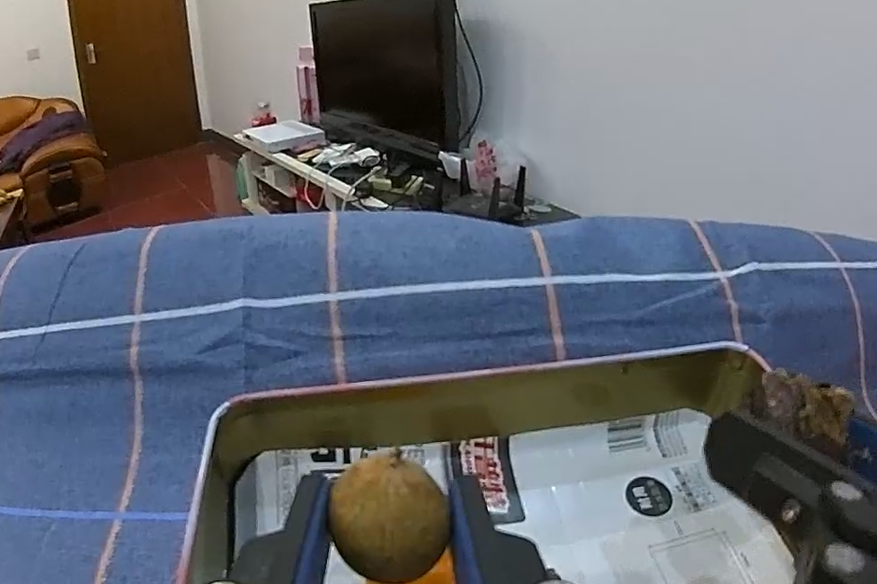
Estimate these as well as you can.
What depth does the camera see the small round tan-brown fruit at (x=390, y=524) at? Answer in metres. 0.10 metres
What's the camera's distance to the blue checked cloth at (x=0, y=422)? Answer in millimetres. 218 millimetres
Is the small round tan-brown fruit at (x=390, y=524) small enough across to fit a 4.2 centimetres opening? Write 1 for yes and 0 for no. 1
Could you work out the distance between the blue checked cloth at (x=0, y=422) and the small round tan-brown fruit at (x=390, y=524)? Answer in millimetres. 219 millimetres
